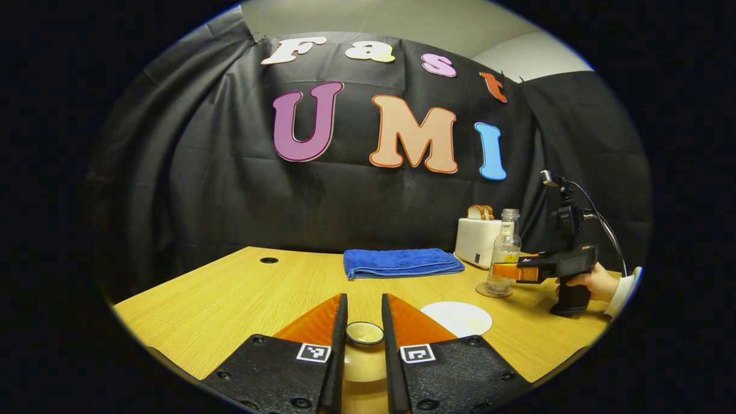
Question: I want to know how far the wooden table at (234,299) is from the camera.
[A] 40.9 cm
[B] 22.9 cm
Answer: [B]

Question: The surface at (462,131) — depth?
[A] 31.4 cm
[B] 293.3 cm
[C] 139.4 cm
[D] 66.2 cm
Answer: [D]

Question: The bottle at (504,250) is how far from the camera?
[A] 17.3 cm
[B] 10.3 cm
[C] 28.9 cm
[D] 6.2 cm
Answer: [C]

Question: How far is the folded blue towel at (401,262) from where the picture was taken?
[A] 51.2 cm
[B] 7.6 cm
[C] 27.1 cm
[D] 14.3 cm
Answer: [A]

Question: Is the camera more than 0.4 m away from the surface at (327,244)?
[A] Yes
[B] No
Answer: [A]

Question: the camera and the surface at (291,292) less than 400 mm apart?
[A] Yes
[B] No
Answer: [A]

